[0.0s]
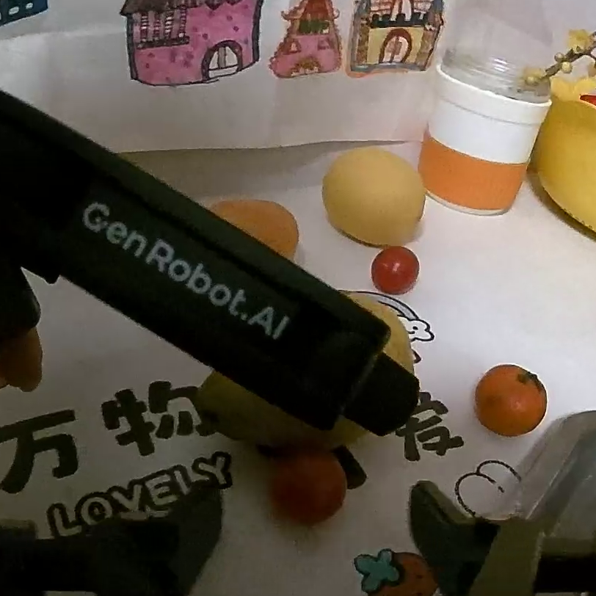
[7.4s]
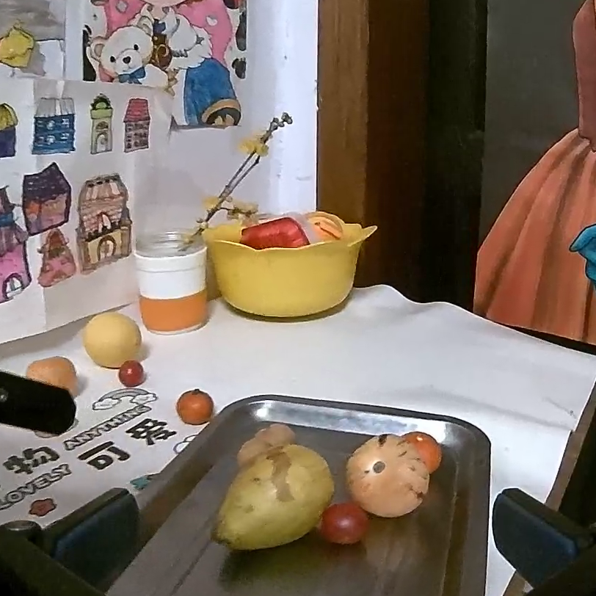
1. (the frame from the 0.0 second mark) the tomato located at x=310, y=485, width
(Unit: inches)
approximately 1.0 in
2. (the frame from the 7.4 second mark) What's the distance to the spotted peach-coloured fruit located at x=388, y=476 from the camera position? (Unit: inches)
approximately 12.2 in
